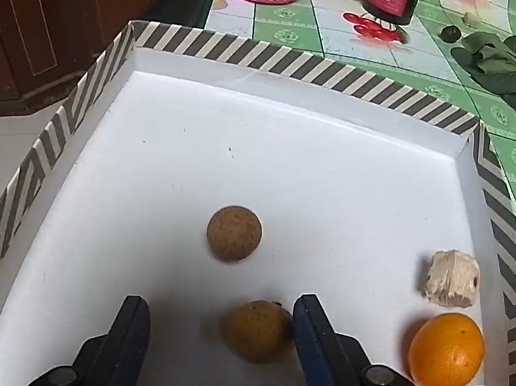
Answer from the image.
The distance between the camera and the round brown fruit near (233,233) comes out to 0.14 m.
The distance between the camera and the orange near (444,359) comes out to 0.11 m.
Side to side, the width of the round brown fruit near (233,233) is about 0.02 m.
